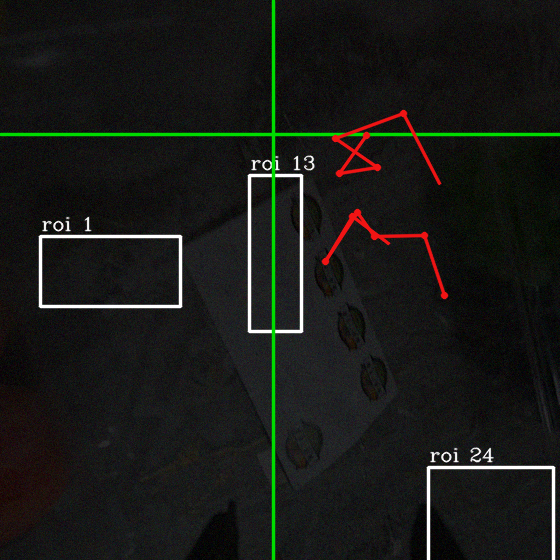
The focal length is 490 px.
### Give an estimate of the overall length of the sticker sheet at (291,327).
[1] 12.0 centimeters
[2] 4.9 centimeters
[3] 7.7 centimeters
1

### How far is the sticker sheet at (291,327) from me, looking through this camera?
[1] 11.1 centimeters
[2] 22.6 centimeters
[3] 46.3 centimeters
2

